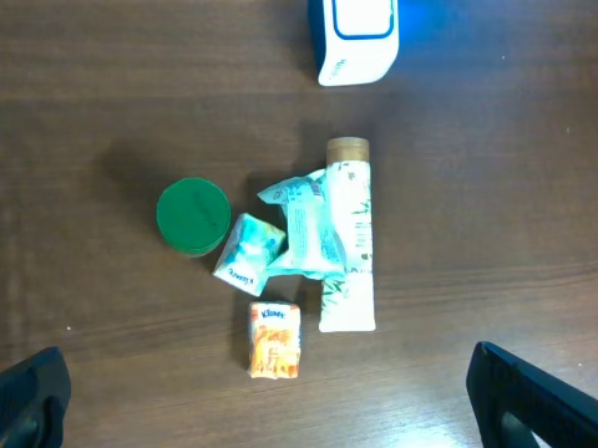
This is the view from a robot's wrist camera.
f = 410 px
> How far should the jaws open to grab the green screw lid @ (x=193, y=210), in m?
0.063 m
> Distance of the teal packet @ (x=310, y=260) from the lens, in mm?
409 mm
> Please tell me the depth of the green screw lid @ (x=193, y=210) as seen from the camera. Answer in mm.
362 mm
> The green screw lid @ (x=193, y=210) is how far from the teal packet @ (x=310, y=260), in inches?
5.1 in
